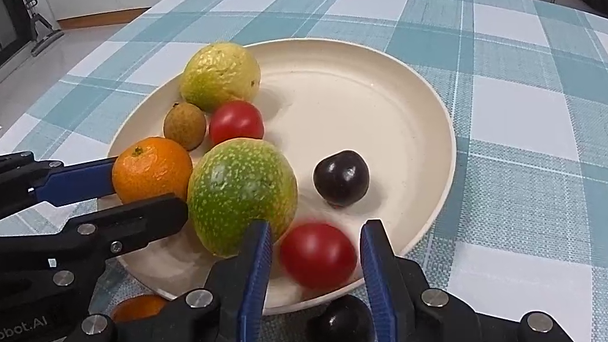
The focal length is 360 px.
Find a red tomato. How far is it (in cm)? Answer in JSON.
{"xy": [316, 253], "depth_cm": 12.3}
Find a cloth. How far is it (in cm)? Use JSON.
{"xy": [576, 122], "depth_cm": 20.1}
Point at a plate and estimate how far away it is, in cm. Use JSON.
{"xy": [328, 96], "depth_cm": 23.5}
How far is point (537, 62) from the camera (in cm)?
25.5
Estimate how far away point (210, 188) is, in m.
0.134
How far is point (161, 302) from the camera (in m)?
0.120
